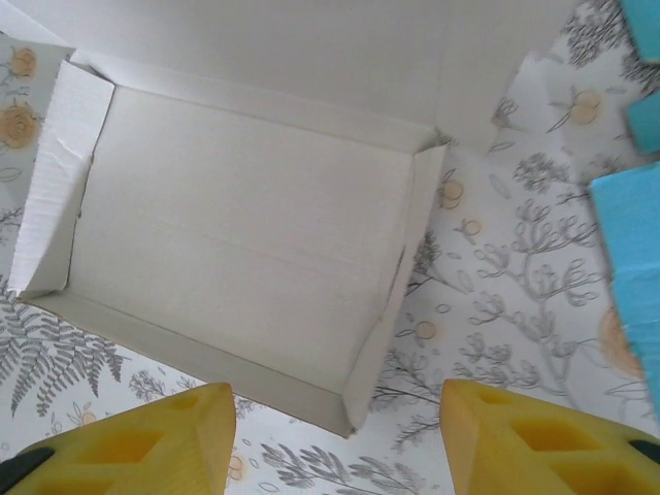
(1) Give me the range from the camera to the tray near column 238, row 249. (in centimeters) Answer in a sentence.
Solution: The distance between the lens and the tray near column 238, row 249 is 22.0 cm.
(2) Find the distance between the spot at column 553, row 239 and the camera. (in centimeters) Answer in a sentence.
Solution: The spot at column 553, row 239 is at a depth of 18.5 cm.
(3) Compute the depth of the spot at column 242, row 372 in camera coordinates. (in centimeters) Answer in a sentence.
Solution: The camera sees the spot at column 242, row 372 at a depth of 20.8 cm.
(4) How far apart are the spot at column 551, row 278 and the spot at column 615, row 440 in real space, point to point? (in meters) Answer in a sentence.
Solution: The distance from the spot at column 551, row 278 to the spot at column 615, row 440 is 0.136 m.
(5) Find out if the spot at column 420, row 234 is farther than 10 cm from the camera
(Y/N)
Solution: Y
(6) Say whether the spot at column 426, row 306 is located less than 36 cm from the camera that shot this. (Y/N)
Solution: Y
